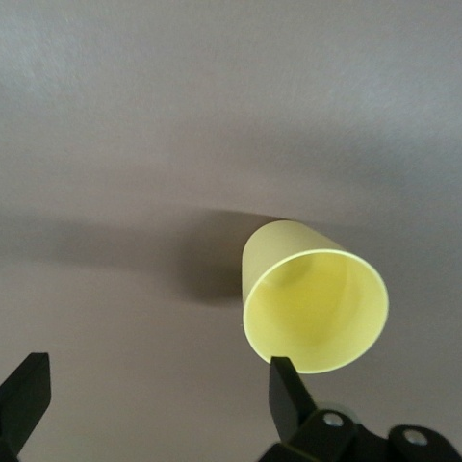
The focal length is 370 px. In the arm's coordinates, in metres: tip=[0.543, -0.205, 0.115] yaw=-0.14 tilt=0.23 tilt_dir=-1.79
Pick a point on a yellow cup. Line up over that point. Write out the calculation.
Yellow cup: pixel (314, 298)
Where the gripper would land: (172, 268)
Error right in the picture ≈ 0.097 m
Error up in the picture ≈ -0.011 m
Picture right, in the arm's axes = (cos(yaw), sin(yaw)) = (cos(-0.14), sin(-0.14)) = (0.990, -0.140)
Picture up, in the arm's axes = (-sin(yaw), cos(yaw)) = (0.140, 0.990)
Move = error right × picture right + error up × picture up = 0.097 × (0.990, -0.140) + (-0.011) × (0.140, 0.990) = (0.094, -0.024) m
Goal = tip + move = (0.543, -0.205) + (0.094, -0.024) = (0.637, -0.229) m
Length of the move = √(0.094² + (-0.024)²) = 0.097 m
Lined up before moving (within 0.02 m)? 0.097 ≥ 0.02, so no
